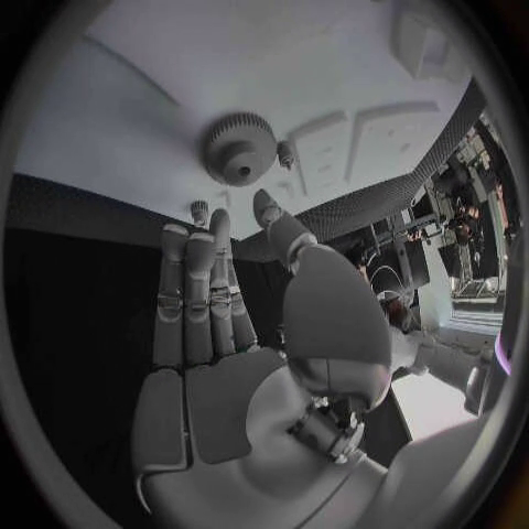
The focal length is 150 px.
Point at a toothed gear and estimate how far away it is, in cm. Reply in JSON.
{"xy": [239, 149], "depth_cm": 9.2}
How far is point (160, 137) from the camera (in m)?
0.076
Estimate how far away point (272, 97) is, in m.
0.074
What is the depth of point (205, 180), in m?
0.134
